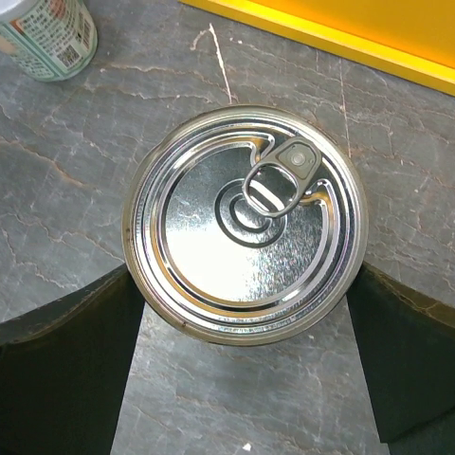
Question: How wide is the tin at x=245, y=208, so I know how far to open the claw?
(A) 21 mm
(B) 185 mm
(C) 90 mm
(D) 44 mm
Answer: (C) 90 mm

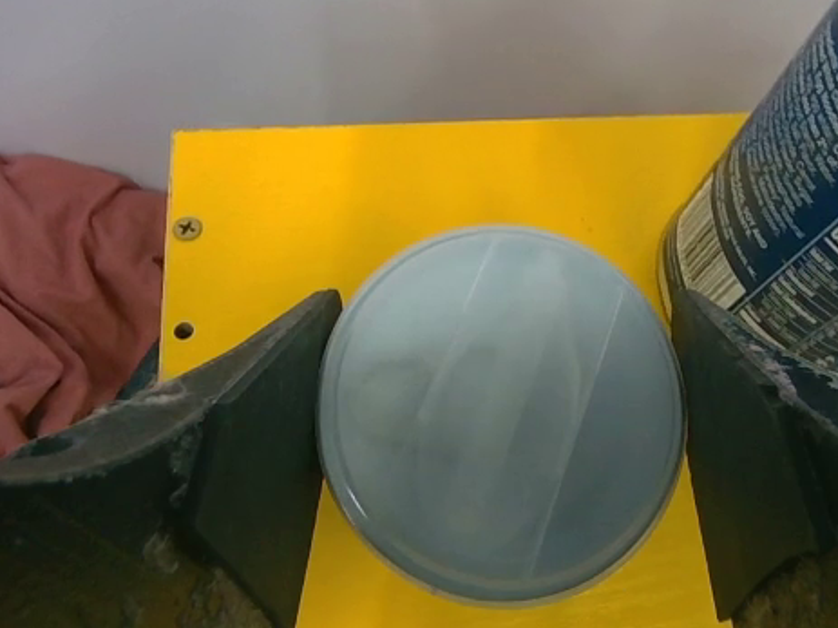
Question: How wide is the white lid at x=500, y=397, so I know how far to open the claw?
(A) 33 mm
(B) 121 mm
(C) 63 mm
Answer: (C) 63 mm

